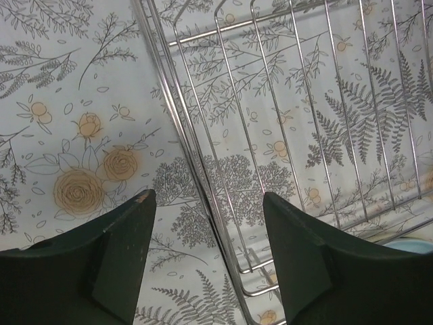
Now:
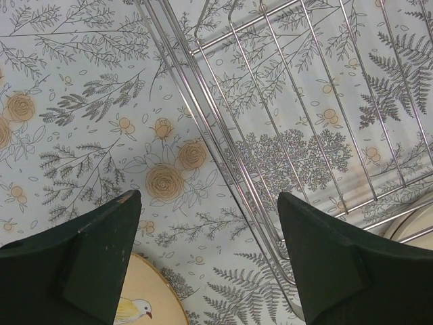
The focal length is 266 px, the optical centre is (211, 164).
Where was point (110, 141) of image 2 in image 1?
[14, 127]
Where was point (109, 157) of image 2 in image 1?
[9, 148]
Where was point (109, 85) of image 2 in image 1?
[27, 57]
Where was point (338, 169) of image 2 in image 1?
hidden
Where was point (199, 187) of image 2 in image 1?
hidden
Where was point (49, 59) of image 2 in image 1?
out of view
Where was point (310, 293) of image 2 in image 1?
on the gripper
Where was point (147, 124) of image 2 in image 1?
[69, 117]
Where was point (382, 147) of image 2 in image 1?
[323, 189]
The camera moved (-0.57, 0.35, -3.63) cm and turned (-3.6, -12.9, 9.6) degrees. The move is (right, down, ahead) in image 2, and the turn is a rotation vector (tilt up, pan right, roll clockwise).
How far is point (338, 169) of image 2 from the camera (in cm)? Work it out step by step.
In image 1: hidden, so can't triangulate
Depth ≈ 27.0 cm
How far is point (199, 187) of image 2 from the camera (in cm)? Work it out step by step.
In image 1: hidden, so can't triangulate
Depth ≈ 27.5 cm
